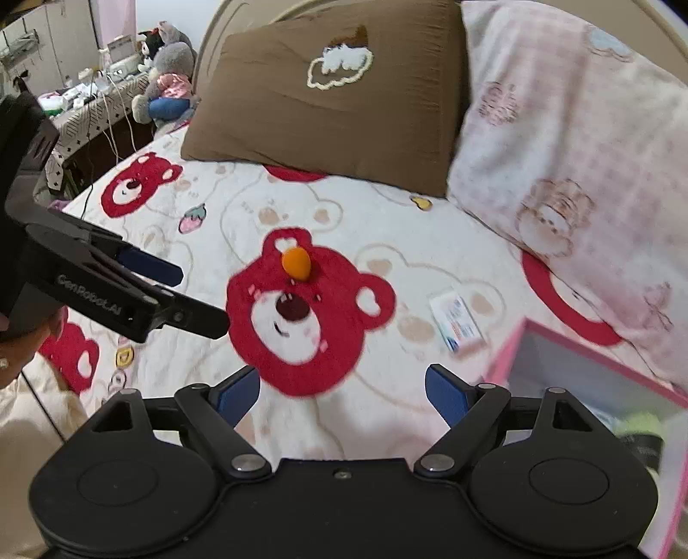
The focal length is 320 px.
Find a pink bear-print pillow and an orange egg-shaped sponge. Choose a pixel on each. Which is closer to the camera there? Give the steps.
Pink bear-print pillow: pixel (572, 142), depth: about 30.3 cm
Orange egg-shaped sponge: pixel (296, 263), depth: about 43.2 cm
Comparison: 30.3 < 43.2
Closer: pink bear-print pillow
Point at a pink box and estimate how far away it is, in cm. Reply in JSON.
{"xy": [508, 366], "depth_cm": 24.5}
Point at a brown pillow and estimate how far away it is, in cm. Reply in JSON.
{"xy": [336, 86], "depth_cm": 46.3}
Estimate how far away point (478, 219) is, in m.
0.478
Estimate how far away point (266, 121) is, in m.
0.551
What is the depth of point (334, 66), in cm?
44.7
